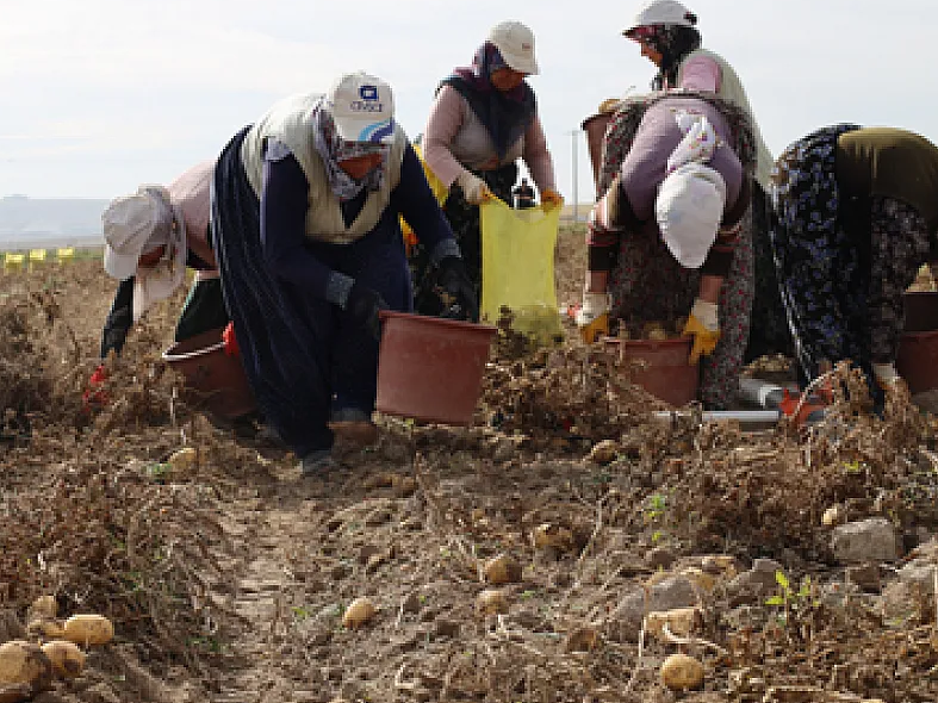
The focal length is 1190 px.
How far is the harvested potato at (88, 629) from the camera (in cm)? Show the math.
Edges: (61, 629), (114, 629)
Actual size: about 10.8 cm
Size in pixels = 114 - 61 = 53 px
Depth = focal length * actual size / size in pixels = 1190 * 10.8 / 53 = 242.5 cm
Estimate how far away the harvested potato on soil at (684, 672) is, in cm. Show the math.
Edges: (658, 673), (704, 673)
Actual size: about 8.1 cm
Size in pixels = 704 - 658 = 46 px
Depth = focal length * actual size / size in pixels = 1190 * 8.1 / 46 = 209.5 cm
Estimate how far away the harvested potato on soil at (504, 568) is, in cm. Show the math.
Edges: (481, 572), (522, 572)
Actual size: about 9.4 cm
Size in pixels = 522 - 481 = 41 px
Depth = focal length * actual size / size in pixels = 1190 * 9.4 / 41 = 272.8 cm
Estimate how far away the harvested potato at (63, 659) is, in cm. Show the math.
Edges: (43, 653), (85, 653)
Actual size: about 8.0 cm
Size in pixels = 85 - 43 = 42 px
Depth = focal length * actual size / size in pixels = 1190 * 8.0 / 42 = 226.7 cm
